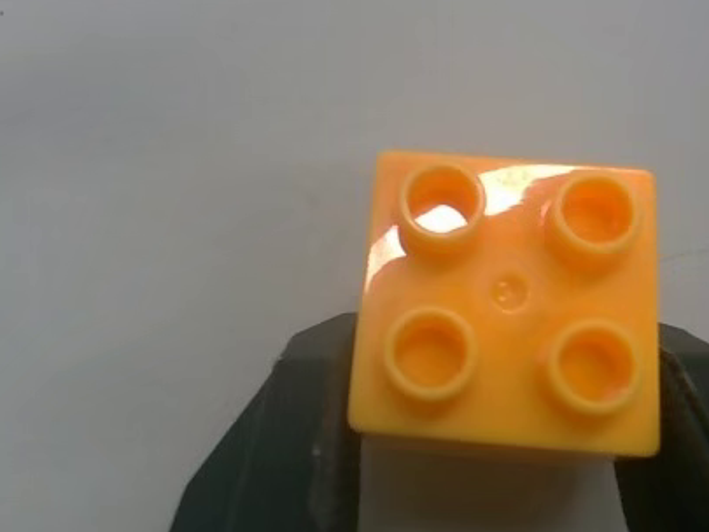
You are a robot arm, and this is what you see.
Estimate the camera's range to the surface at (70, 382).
0.113 m
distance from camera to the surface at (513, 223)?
0.082 m
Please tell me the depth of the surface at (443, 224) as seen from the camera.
0.084 m
